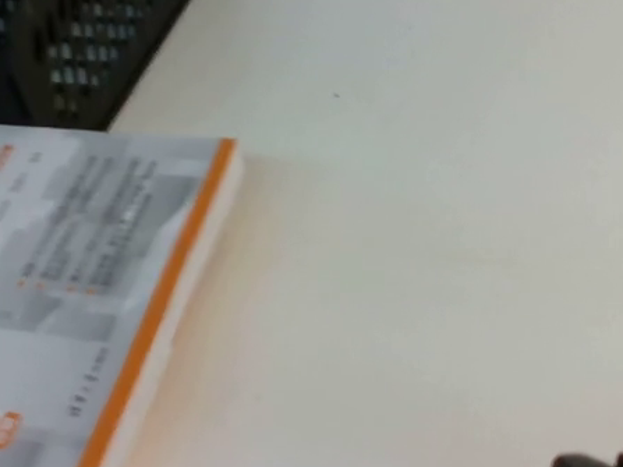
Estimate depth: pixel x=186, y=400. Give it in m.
Looks like 0.360 metres.
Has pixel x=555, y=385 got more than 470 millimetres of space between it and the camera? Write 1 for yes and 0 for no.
0
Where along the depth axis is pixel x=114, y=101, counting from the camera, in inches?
About 19.8 inches from the camera.
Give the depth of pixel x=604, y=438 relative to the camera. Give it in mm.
Approximately 334 millimetres.
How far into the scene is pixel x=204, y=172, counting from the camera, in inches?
I'd say 15.4 inches.
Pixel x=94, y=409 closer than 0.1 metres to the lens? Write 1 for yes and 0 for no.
0
